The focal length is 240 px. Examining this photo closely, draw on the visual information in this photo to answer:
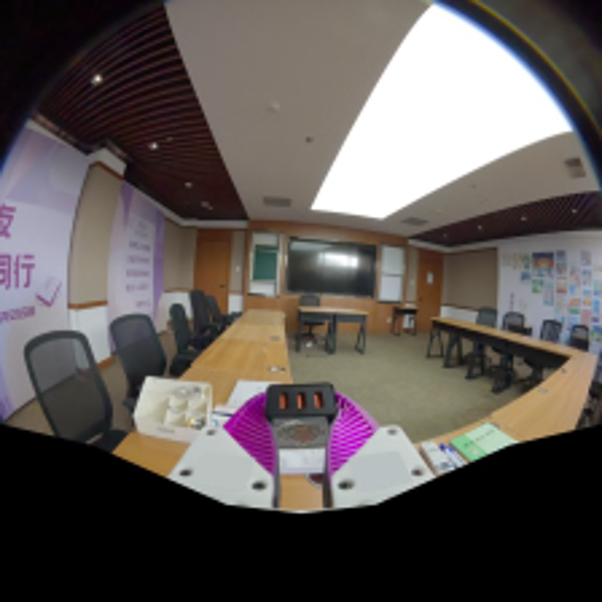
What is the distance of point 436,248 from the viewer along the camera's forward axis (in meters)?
6.214

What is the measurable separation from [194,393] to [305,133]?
7.612 ft

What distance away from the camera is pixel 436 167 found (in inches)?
81.89

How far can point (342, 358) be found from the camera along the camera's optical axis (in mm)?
3644

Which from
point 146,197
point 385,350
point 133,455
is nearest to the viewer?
point 133,455

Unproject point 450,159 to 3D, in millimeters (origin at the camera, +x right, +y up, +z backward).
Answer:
(1607, 1514, -1795)

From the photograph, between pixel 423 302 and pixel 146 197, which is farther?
pixel 423 302

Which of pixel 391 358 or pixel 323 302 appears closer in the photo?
pixel 391 358

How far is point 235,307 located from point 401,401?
14.592ft

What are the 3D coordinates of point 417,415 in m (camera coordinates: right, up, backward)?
(1.120, -1.108, -1.861)

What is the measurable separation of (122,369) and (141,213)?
2.412m

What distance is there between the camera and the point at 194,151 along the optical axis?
6.954 feet

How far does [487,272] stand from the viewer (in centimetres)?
448.0

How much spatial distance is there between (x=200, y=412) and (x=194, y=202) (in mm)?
4479

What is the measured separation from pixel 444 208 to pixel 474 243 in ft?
8.987

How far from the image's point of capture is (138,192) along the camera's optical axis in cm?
269.3

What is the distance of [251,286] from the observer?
217.75 inches

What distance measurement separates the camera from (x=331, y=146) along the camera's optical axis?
2104 mm

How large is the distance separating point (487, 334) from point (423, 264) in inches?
165.98

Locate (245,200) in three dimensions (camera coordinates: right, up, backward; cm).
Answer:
(-102.0, 183.6, -398.0)

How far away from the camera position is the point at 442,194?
2820 millimetres

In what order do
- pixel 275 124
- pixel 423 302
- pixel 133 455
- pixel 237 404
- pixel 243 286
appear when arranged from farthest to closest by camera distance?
pixel 423 302 → pixel 243 286 → pixel 275 124 → pixel 237 404 → pixel 133 455
